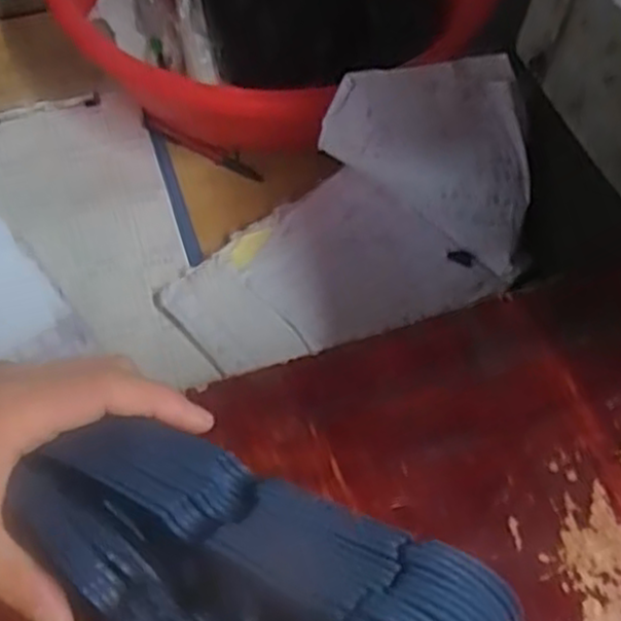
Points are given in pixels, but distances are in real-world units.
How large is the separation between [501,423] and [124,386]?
0.661 ft

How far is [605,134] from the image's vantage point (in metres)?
0.523

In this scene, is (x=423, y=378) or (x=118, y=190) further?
(x=118, y=190)

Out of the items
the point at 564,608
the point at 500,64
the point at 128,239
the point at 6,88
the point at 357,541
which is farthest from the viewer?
the point at 6,88

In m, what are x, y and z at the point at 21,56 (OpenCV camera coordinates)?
(-0.309, -0.267, 0.841)

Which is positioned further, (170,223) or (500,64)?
(170,223)

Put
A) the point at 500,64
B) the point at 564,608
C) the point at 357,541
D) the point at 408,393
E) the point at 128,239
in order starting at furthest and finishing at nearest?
the point at 128,239 → the point at 500,64 → the point at 408,393 → the point at 564,608 → the point at 357,541

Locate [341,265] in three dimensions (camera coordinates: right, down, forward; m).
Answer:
(0.027, -0.037, 0.704)

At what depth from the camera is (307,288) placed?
69.6 centimetres

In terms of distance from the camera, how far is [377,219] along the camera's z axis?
2.338 feet

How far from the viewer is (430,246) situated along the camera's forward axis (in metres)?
0.706

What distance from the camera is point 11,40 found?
2.772 feet

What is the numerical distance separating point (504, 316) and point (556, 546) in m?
0.125

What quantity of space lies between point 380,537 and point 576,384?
19.9cm

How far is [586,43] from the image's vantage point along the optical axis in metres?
0.525

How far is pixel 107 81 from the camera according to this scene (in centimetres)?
83.6

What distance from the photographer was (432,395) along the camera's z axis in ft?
1.284

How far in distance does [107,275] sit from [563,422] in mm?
444

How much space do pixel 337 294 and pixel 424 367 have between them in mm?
302

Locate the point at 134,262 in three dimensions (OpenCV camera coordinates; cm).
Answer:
(-16.0, -4.1, 69.9)

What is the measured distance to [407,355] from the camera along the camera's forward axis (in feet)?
1.318

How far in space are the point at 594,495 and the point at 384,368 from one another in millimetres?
116

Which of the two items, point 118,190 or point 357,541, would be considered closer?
point 357,541
